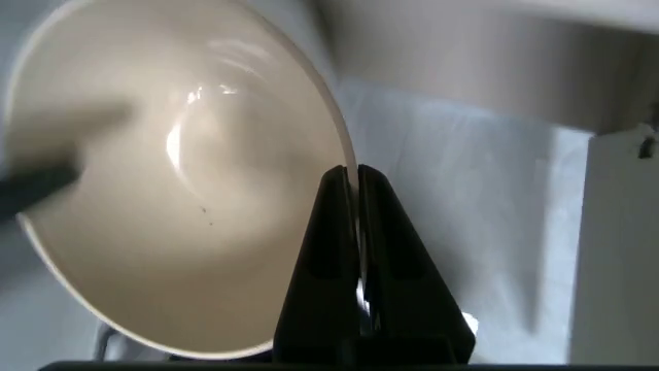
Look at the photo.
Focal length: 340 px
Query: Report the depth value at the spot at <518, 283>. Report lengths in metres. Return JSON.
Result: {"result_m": 0.611}
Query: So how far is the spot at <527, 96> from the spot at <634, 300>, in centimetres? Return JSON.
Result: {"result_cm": 29.3}
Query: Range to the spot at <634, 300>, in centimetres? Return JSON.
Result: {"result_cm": 35.9}
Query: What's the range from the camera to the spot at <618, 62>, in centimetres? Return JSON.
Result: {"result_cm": 46.0}
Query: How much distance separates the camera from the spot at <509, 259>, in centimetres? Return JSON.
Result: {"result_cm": 61.2}
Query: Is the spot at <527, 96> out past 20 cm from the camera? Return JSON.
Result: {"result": true}
